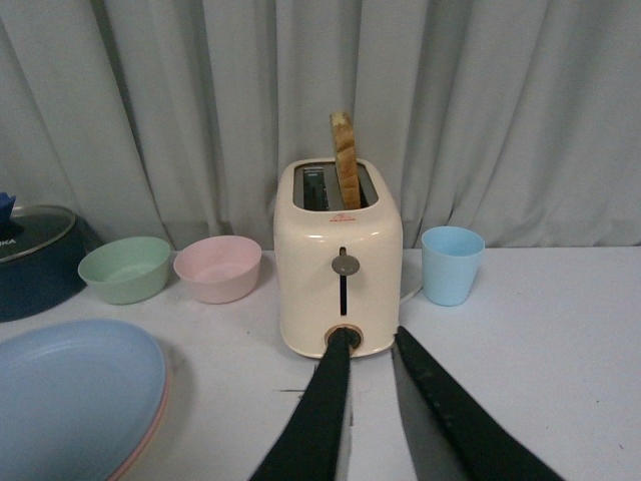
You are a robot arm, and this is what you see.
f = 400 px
Q1. Measuring horizontal pixel position from the image's left edge, is the cream toaster nearer to that edge than the light blue cup?
[1] yes
[2] no
A1. 1

Q2. Seen from behind a backlit sign showing this photo, does the light blue cup appear to the left or right of the cream toaster?
[1] left
[2] right
A2. 1

